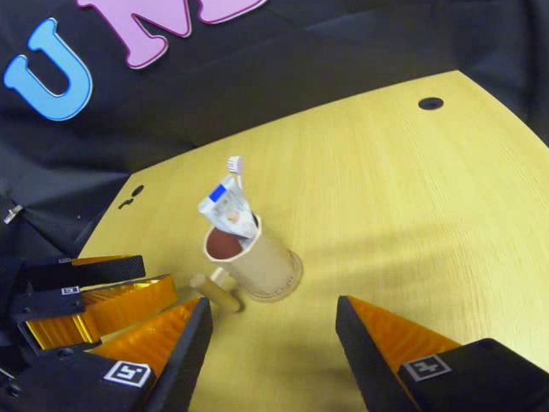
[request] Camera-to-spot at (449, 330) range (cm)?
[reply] 21.3 cm.
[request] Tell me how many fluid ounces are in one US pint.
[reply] One US pint contains 16 US fluid ounces.
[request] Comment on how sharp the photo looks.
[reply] The photo is somewhat soft and grainy, with fine details hard to make out.
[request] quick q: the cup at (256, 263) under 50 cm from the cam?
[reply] Yes.
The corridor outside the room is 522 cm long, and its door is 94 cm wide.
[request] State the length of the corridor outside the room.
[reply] 522 cm
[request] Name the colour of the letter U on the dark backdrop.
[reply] The letter U is light blue.
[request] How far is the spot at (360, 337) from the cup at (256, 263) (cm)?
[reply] 19.8 cm.
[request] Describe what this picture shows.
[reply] Robot grippers with black and orange fingers are near a container holding a tube and a toothbrush on a wood-look table, with a dark backdrop carrying colourful letters behind it.
